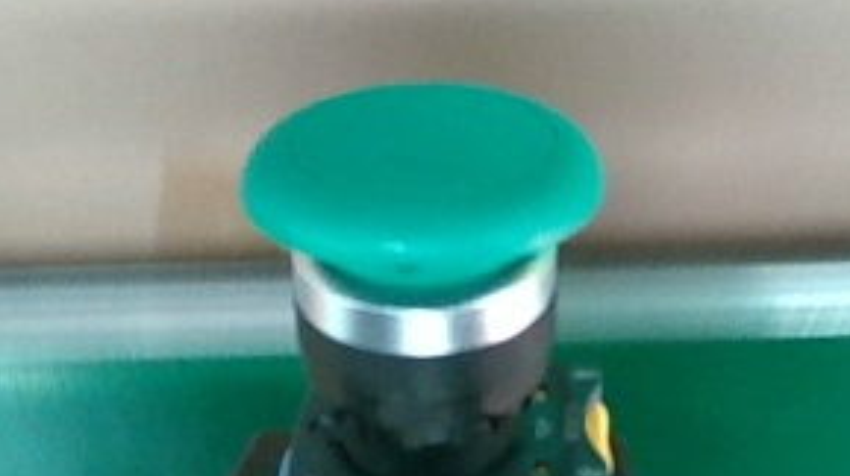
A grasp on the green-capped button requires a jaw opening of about 1.5 inches.
